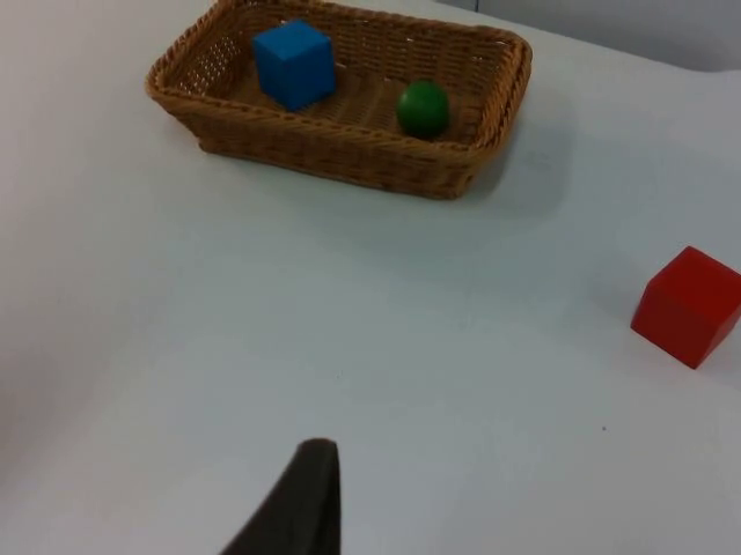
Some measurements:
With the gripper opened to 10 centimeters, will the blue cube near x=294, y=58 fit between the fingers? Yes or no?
yes
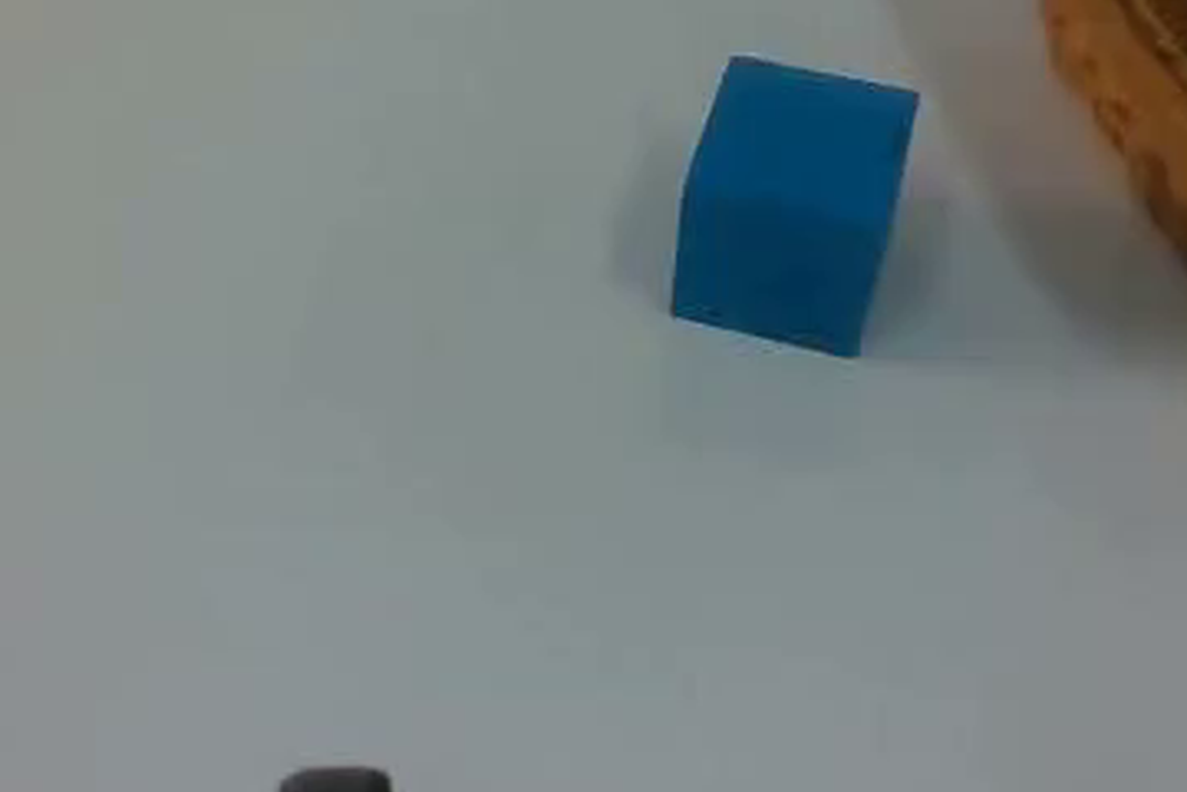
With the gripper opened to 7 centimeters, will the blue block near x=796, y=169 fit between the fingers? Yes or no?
yes
